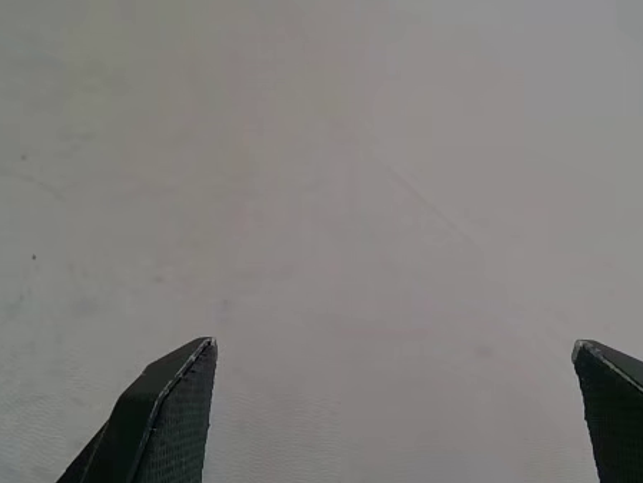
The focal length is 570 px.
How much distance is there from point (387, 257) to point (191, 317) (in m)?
0.072

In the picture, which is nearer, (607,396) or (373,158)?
(607,396)

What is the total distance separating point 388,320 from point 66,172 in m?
0.120

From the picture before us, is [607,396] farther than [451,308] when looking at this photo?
No

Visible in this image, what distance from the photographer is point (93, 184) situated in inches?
7.61

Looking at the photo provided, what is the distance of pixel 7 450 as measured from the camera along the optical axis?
141mm

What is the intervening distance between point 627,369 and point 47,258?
0.160m

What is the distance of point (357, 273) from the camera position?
19.4cm

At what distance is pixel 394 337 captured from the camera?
181 millimetres

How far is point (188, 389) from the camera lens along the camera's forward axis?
0.294 ft

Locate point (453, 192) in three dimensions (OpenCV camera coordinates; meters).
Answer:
(0.053, -0.020, 0.228)

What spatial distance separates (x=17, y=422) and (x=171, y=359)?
0.077m

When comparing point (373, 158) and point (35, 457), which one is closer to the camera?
point (35, 457)

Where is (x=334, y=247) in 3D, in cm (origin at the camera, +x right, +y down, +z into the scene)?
(0.5, 0.2, 19.9)

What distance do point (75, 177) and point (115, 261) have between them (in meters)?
0.037

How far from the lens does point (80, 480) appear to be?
6.9 cm

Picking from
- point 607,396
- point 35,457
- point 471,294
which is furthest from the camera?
point 471,294

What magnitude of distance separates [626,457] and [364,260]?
0.124 metres

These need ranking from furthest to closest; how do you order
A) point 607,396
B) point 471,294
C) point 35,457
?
point 471,294 → point 35,457 → point 607,396

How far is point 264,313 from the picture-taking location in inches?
6.99

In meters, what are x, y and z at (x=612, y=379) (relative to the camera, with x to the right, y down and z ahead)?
(0.047, 0.022, 0.088)

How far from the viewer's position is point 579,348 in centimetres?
9.9

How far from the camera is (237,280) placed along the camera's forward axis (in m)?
0.183
